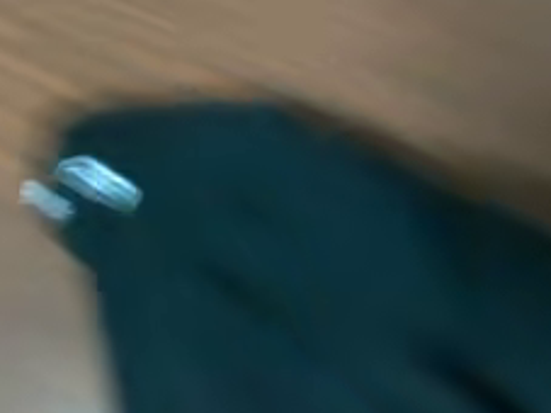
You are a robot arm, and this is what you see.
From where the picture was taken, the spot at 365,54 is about 11.7 in away.
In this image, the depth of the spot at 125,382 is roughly 11.2 in.
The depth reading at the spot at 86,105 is 12.3 in.
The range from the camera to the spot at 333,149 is 11.5 in.
